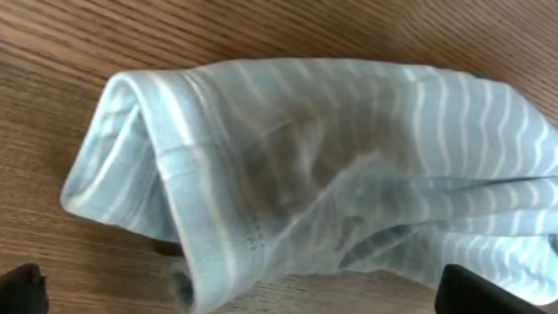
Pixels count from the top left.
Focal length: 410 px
The arm's lateral step to align the jaws with the striped cloth @ [309, 166] is 25 millimeters to the right.
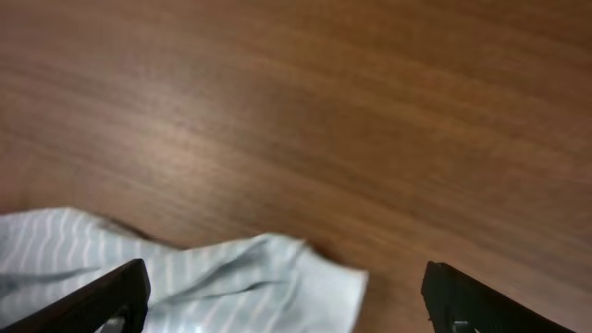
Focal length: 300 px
The arm's lateral step to align the jaws with the cloth @ [253, 285] is 23 millimeters to the left.
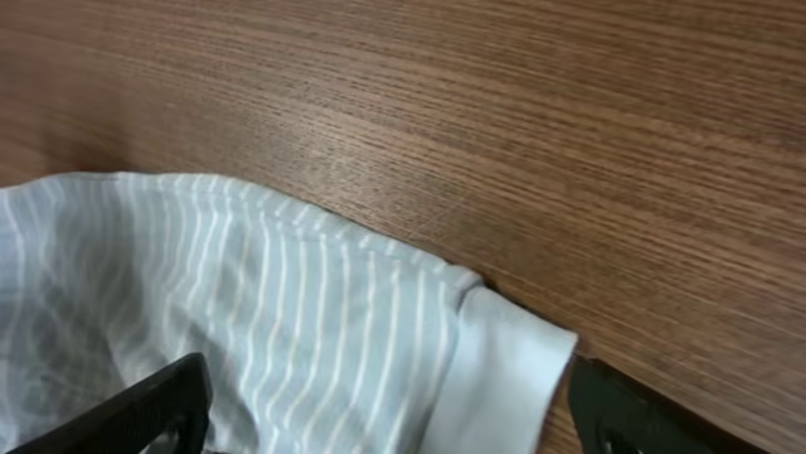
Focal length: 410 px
The arm's lateral step to align the jaws with the striped cloth @ [375, 358] is 8 millimeters to the left.
